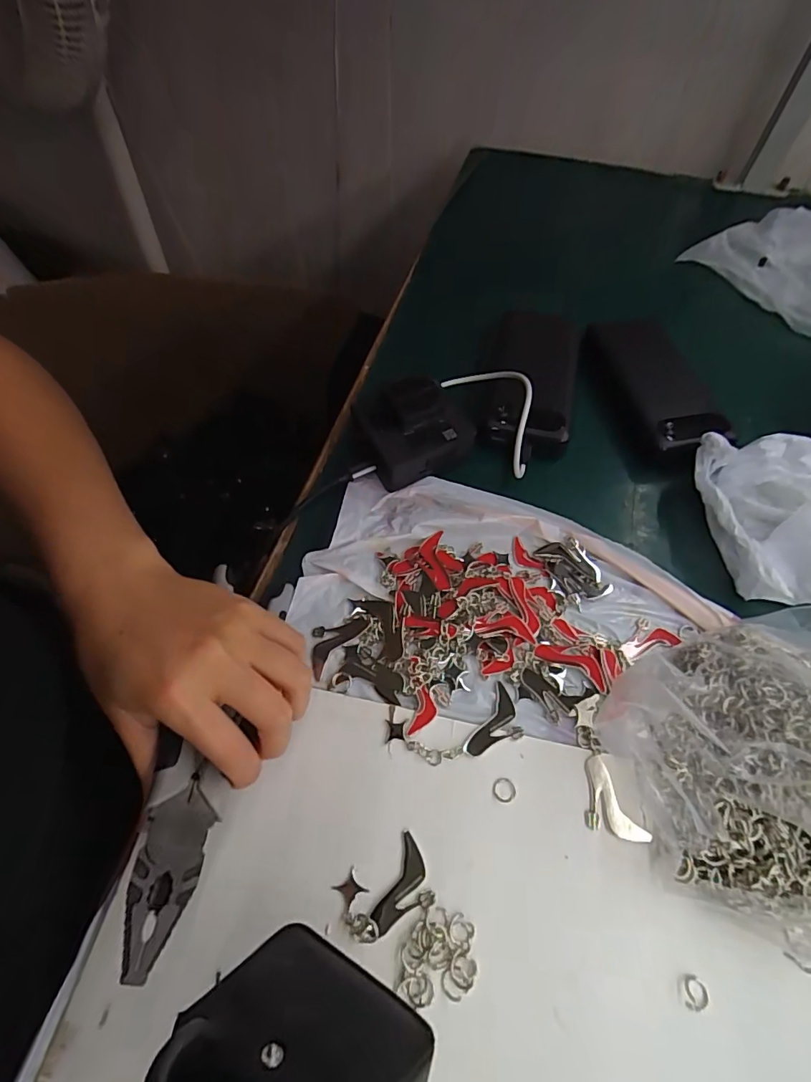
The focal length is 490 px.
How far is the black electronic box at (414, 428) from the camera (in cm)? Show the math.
Edges: (371, 461), (468, 418)
Real span ~ 8.2 cm
Apparent span = sqrt((468 - 371)**2 + (461 - 418)**2) = 106 px
Depth = focal length * real span / apparent span = 490 * 8.2 / 106 = 37.9 cm
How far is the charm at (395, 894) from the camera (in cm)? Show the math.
Edges: (342, 920), (424, 862)
Real span ~ 5.1 cm
Apparent span = sqrt((424 - 342)**2 + (920 - 862)**2) = 100 px
Depth = focal length * real span / apparent span = 490 * 5.1 / 100 = 25.0 cm
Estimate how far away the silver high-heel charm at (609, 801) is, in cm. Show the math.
Edges: (590, 754), (645, 844)
Real span ~ 5.8 cm
Apparent span = sqrt((645 - 590)**2 + (844 - 754)**2) = 105 px
Depth = focal length * real span / apparent span = 490 * 5.8 / 105 = 27.1 cm
